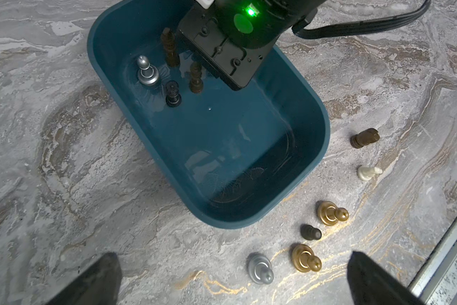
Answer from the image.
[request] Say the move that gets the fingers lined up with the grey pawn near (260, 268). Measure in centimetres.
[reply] Right: 2.3 centimeters, down: 13.0 centimeters.
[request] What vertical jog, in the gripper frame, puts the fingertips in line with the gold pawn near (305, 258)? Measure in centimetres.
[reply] Down: 13.3 centimeters.
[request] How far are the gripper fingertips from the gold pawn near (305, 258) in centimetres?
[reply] Approx. 18.3 centimeters.
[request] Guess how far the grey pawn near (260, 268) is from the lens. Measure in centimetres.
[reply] Approx. 23.5 centimeters.
